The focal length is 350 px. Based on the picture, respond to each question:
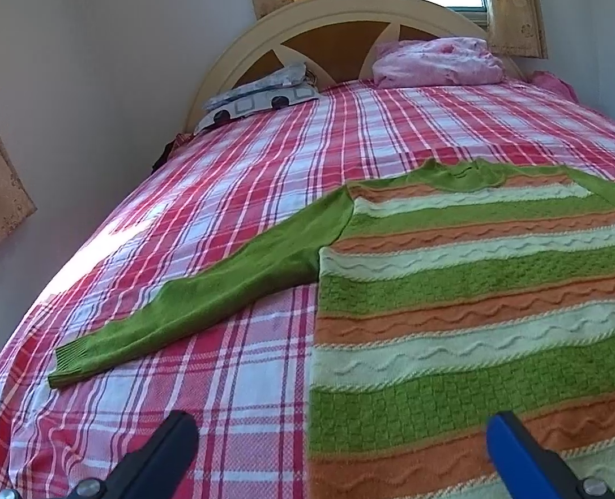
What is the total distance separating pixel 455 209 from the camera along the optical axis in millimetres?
361

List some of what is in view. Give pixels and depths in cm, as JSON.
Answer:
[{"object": "headboard", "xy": [350, 17], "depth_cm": 135.0}, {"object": "bed", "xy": [214, 379], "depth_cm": 25.3}]

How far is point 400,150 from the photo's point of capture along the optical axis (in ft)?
1.874

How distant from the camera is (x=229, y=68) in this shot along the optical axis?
1.536 meters

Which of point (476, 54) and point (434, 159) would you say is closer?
point (434, 159)

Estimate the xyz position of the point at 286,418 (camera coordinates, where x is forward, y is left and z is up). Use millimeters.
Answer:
(207, 16, -110)

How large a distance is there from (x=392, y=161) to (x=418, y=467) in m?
0.449

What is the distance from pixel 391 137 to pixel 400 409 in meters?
0.568

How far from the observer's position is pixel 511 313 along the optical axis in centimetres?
21.5

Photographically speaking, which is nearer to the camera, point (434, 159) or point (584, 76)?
point (434, 159)

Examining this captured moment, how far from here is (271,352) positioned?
26.1 centimetres

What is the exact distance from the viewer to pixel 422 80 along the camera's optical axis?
1.143m

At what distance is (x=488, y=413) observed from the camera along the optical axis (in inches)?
6.38

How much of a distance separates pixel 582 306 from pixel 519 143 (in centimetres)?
40.8

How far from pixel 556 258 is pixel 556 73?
1.813 meters

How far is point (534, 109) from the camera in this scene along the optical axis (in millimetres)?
708

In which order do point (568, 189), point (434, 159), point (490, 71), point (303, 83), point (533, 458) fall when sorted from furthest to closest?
1. point (303, 83)
2. point (490, 71)
3. point (434, 159)
4. point (568, 189)
5. point (533, 458)

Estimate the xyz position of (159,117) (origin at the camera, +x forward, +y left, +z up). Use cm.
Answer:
(169.6, 80.9, 74.8)
